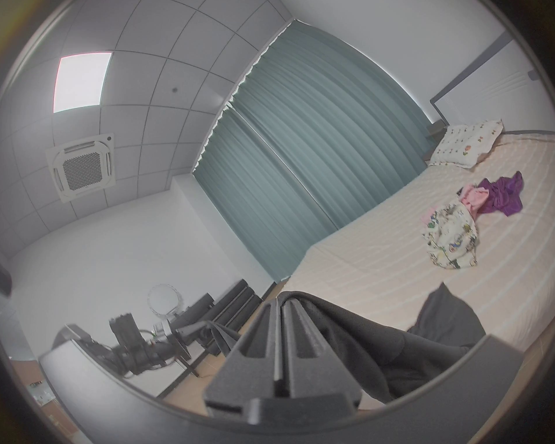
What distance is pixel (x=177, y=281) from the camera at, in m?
2.079
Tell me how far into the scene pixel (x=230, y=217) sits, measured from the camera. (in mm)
2785
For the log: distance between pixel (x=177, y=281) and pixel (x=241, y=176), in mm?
2006
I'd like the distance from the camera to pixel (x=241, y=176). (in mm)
2365
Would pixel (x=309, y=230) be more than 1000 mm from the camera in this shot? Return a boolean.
true
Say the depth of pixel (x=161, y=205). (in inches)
98.5
